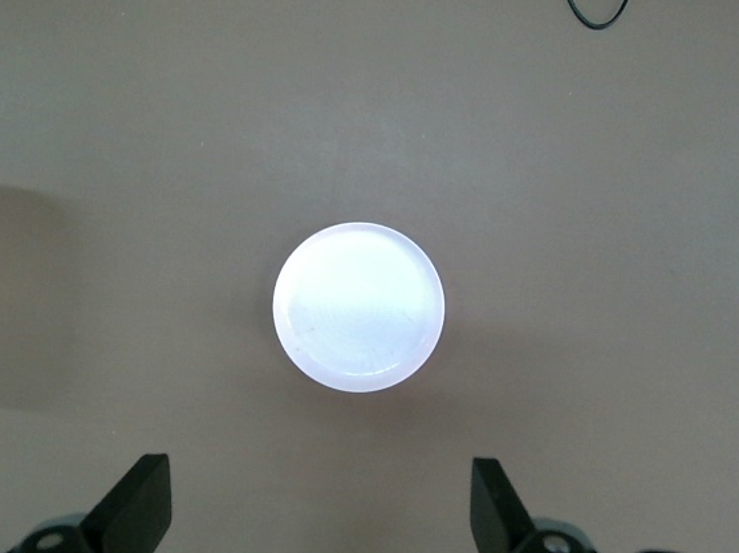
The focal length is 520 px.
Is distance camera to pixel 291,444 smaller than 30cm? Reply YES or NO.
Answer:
NO
